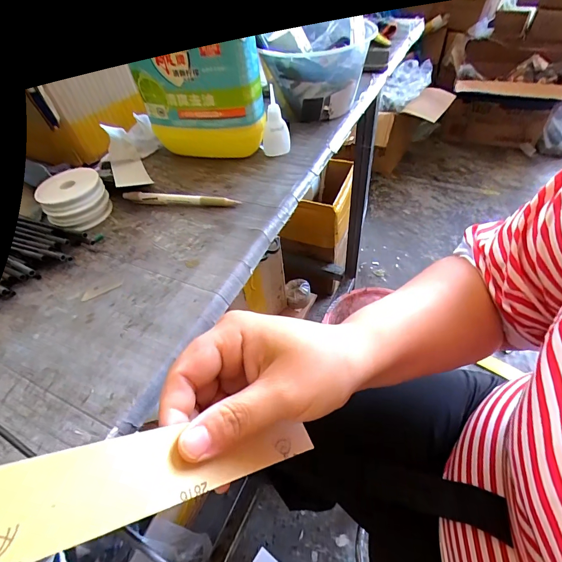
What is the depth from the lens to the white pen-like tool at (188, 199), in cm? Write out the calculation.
Opposite edges: (122, 197), (240, 204)
True span across the view ≈ 13.3 cm
Apparent span = √((240 - 122)² + (204 - 197)²) = 118 px
Focal length ≈ 340 px
Distance = focal length · true span / apparent span = 340 · 13.3 / 118 = 38.3 cm
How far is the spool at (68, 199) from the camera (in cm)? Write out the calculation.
Opposite edges: (46, 218), (103, 183)
True span across the view ≈ 7.4 cm
Apparent span = √((103 - 46)² + (218 - 183)²) = 67 px
Distance = focal length · true span / apparent span = 340 · 7.4 / 67 = 37.6 cm
